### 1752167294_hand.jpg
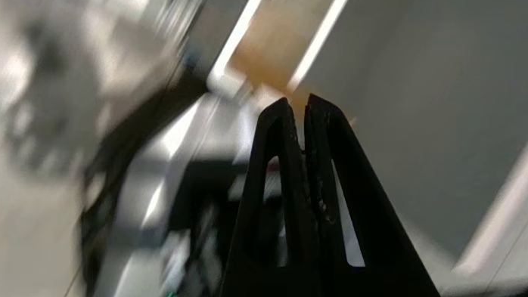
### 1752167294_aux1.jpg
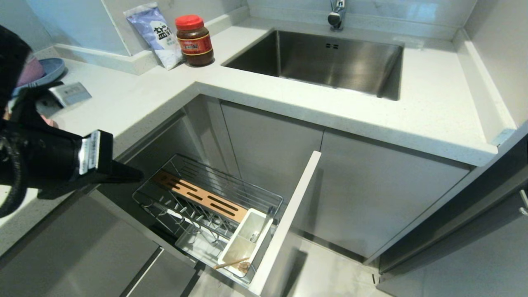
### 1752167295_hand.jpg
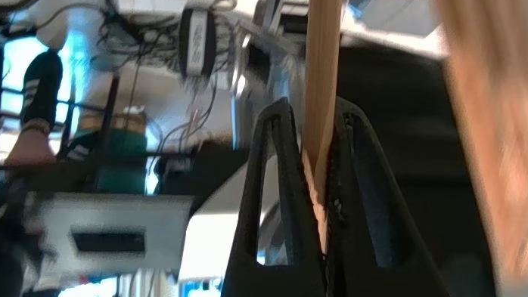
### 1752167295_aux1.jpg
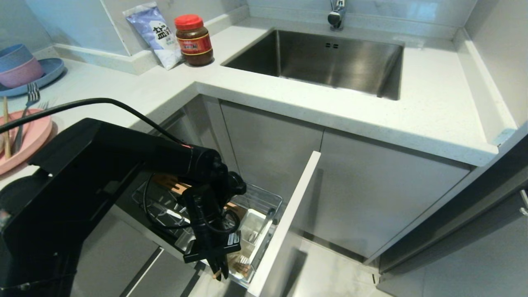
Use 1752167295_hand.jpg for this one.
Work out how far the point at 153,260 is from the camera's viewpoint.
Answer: 41.2 cm
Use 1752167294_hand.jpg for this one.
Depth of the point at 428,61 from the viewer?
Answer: 38.1 cm
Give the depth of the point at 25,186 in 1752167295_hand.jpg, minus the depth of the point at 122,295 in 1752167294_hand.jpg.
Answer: -47.2 cm
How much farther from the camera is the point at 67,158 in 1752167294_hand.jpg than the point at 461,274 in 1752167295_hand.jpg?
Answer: 59.1 cm
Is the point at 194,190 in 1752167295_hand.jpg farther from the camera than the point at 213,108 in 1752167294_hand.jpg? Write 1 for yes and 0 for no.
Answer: 0
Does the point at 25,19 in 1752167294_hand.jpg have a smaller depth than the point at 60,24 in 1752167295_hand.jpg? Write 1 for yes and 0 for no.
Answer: 1
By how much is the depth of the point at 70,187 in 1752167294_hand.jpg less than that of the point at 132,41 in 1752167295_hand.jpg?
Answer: 36.4 cm
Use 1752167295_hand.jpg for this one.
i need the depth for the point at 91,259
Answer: 40.1 cm
